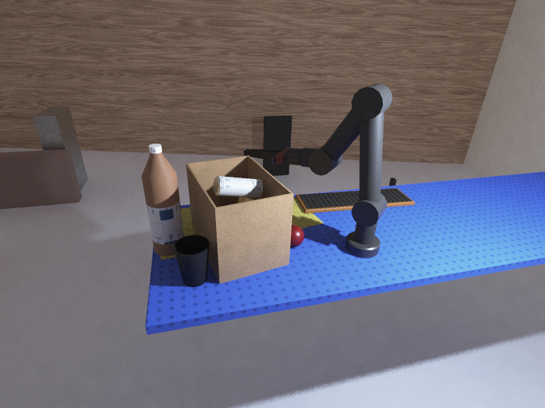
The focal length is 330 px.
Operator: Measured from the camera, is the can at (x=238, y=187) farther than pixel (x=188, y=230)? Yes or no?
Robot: no
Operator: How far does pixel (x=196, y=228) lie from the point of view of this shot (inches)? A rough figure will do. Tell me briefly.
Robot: The camera is 39 in from pixel (x=196, y=228).
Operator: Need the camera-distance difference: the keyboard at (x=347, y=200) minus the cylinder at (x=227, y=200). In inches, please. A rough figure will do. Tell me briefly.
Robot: It's 10 in farther away.
